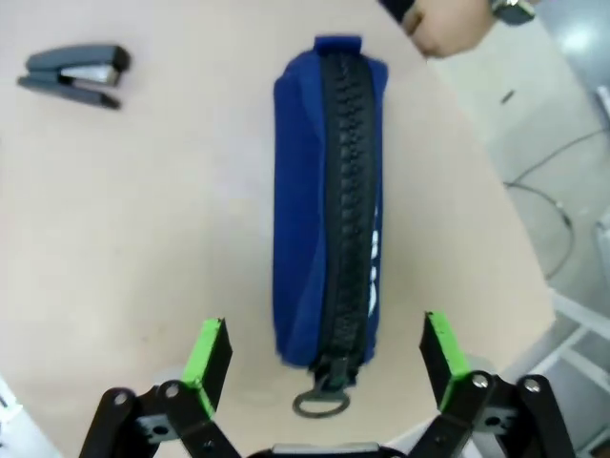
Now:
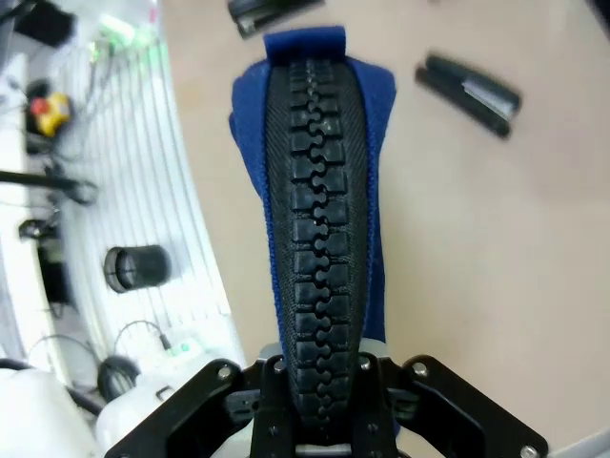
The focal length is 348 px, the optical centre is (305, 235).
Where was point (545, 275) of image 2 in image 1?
[217, 258]
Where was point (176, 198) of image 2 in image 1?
out of view
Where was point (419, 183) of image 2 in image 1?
[53, 202]
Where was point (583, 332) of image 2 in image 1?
hidden
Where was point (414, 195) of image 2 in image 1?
[52, 216]
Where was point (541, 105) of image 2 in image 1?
[165, 44]
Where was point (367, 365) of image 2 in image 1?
on the gripper
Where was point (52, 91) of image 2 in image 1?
out of view
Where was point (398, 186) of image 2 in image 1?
[39, 213]
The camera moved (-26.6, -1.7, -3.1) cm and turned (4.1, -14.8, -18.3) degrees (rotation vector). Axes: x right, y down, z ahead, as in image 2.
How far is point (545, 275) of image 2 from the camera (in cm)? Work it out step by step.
Match in image 1: (217, 258)
Lens distortion: too large to triangulate
Depth: about 31.3 cm
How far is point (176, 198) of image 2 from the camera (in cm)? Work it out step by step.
Match in image 1: out of view, so can't triangulate
Depth: about 59.9 cm
